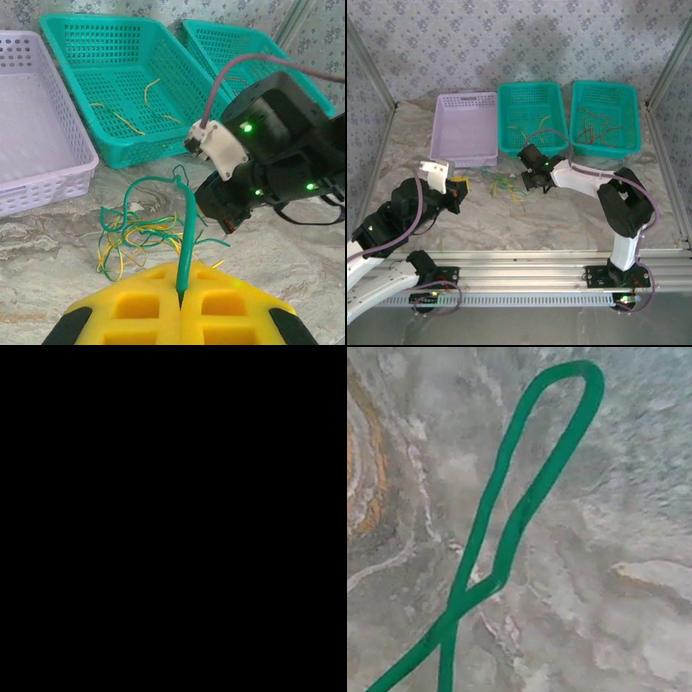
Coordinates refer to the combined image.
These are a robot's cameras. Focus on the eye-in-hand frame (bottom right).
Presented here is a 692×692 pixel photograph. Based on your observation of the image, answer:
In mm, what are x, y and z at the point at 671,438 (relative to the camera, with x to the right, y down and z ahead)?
(35, -19, 144)

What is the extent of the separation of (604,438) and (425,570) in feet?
0.169

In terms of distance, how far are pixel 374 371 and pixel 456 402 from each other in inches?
0.79

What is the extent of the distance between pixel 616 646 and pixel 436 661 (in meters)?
0.042

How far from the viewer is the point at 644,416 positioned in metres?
0.143

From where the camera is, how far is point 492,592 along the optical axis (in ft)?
0.439

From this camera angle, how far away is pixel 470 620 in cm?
13.2

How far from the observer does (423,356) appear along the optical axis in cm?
13.4

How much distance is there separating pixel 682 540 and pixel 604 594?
2.2 cm

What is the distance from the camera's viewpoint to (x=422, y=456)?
13.2cm

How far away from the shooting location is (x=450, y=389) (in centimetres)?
13.5

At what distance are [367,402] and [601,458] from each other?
56 millimetres

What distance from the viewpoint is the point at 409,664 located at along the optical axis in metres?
0.129

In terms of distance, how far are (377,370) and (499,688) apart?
3.07 inches

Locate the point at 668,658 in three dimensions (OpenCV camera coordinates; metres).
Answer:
(0.034, 0.032, 0.141)

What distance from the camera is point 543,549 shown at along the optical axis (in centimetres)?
13.7

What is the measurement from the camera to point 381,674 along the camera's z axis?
0.127 meters

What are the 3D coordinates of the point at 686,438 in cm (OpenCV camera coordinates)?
(3.8, -1.9, 14.5)
